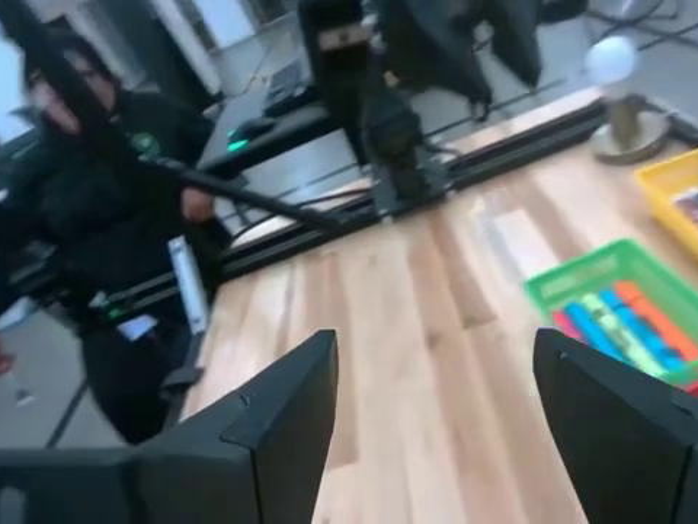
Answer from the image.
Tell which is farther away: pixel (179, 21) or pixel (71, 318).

Pixel (179, 21).

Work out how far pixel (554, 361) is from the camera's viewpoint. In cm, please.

8.9 cm.

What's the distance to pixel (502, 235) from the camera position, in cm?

60.5 cm.

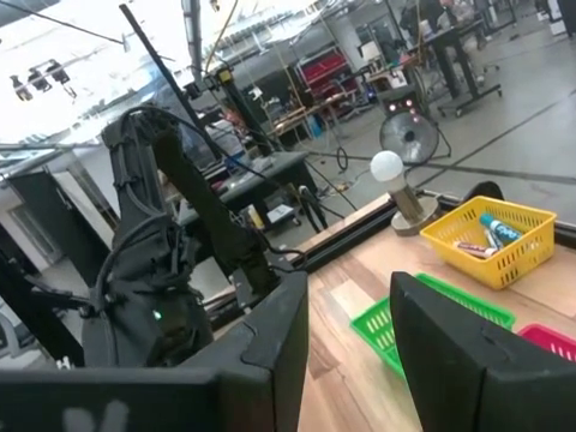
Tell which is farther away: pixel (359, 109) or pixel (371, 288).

Pixel (359, 109).

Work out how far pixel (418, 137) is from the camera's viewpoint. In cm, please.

351.5 cm.

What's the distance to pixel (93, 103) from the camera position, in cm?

405.1 cm.

